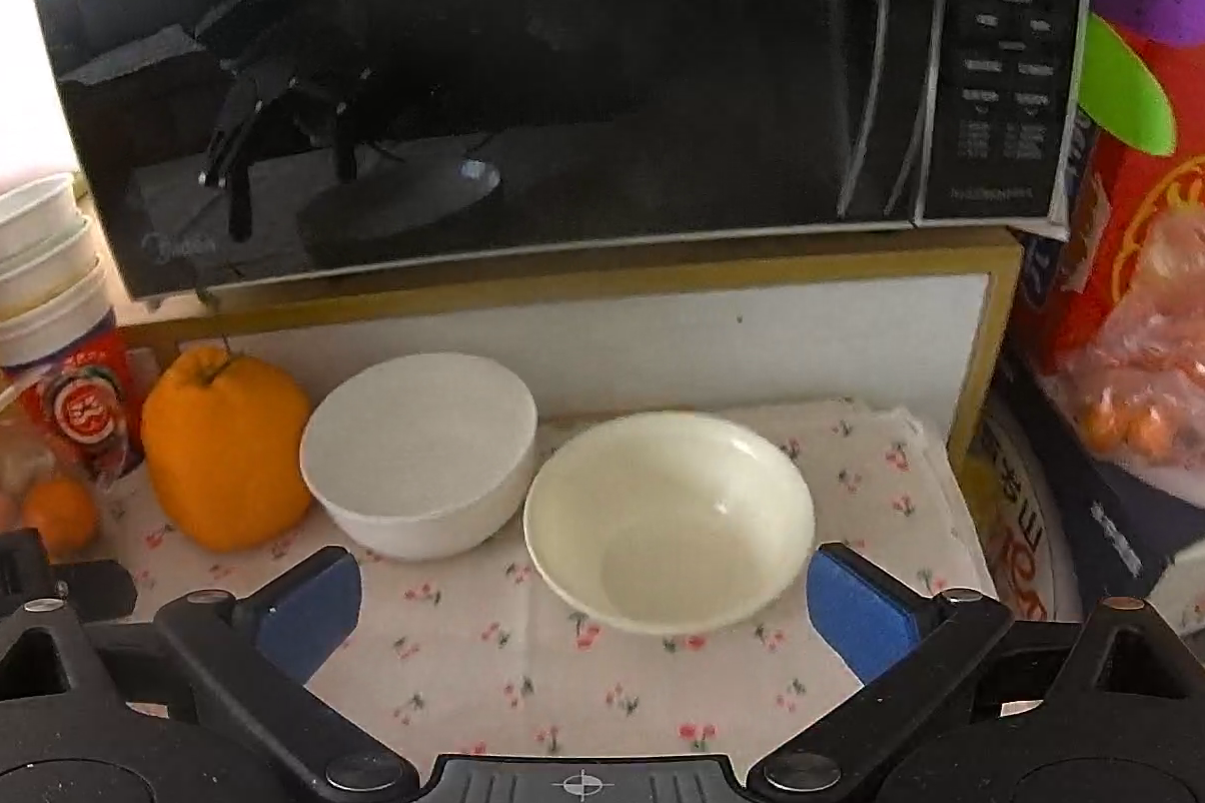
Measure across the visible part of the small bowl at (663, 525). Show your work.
Physical size ≈ 11.4 cm
Edge pixels: (525, 535), (813, 511)
Size in pixels = sqrt((813 - 525)^2 + (535 - 511)^2) = 289 px
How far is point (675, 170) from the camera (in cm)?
29.1
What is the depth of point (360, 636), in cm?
29.9
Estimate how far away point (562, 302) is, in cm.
37.7
